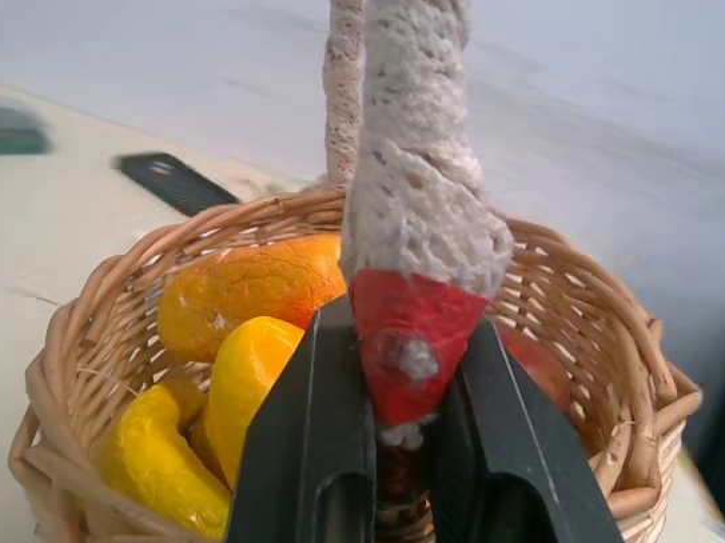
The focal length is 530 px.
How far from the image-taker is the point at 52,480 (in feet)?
0.403

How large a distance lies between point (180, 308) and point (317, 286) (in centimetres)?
5.0

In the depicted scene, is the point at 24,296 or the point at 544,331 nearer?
the point at 544,331

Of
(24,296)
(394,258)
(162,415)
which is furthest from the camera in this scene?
(24,296)

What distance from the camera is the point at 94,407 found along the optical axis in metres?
0.169

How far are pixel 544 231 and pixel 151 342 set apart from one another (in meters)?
0.171

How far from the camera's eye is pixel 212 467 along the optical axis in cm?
15.0

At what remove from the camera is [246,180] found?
68.6cm

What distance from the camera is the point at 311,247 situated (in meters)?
0.197

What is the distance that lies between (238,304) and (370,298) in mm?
130

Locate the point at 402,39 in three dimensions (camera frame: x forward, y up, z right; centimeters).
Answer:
(6.3, 2.8, 0.5)

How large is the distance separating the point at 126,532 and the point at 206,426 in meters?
0.043

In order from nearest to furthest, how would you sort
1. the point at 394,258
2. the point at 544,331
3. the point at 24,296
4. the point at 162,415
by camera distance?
the point at 394,258 < the point at 162,415 < the point at 544,331 < the point at 24,296

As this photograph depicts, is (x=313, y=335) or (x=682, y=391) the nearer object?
(x=313, y=335)

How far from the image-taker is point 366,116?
66 millimetres

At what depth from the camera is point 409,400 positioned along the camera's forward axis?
6.4cm

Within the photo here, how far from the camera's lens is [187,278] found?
19.4 centimetres

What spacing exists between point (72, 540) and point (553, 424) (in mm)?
110

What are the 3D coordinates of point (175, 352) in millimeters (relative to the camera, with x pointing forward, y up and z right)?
(193, -30, -68)

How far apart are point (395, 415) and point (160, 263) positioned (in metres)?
0.166

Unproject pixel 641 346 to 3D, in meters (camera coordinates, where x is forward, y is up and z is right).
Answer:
(0.174, -0.024, 0.091)

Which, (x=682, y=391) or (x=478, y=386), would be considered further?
(x=682, y=391)

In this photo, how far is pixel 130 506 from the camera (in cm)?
11.5
